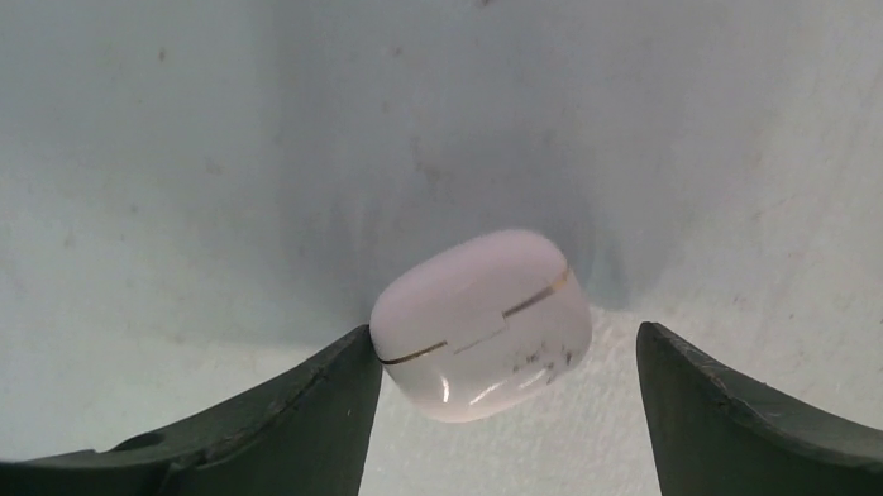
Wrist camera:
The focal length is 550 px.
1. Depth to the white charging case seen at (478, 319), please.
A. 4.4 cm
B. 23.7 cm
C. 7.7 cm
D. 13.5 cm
D. 13.5 cm
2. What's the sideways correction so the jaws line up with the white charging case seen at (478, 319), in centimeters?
Left 0.6 cm
